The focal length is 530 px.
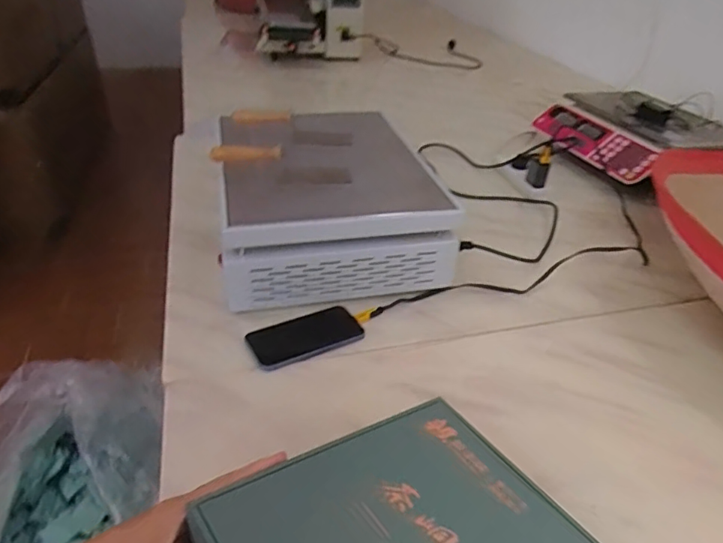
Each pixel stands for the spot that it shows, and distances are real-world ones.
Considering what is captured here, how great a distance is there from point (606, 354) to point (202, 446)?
0.503 meters

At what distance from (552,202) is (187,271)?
2.201 ft

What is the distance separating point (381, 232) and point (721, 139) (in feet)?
2.859

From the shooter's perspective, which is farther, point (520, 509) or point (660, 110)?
point (660, 110)

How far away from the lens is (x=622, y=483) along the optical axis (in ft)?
1.755

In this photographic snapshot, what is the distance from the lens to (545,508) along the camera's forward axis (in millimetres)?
402

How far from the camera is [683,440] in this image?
0.566 metres

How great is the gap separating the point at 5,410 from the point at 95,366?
6.37 inches

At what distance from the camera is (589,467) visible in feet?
1.804

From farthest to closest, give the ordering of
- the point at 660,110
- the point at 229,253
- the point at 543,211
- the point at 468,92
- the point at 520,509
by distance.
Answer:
the point at 468,92 → the point at 660,110 → the point at 543,211 → the point at 229,253 → the point at 520,509

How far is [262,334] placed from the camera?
681 millimetres

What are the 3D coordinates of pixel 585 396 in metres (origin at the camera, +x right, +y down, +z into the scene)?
(0.261, 0.146, 0.619)

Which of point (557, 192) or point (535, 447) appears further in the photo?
point (557, 192)

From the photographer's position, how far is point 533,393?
619mm

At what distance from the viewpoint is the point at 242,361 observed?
650mm

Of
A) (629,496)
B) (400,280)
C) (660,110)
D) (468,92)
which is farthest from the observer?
(468,92)

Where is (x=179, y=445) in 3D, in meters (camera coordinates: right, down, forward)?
(-0.192, 0.184, 0.561)

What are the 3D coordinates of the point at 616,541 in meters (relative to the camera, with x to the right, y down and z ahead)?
(0.235, 0.249, 0.488)

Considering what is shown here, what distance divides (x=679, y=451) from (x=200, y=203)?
29.04 inches

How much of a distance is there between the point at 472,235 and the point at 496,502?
484 mm

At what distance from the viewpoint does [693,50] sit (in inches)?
61.11

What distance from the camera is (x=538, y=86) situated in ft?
5.475

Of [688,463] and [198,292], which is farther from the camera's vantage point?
[198,292]
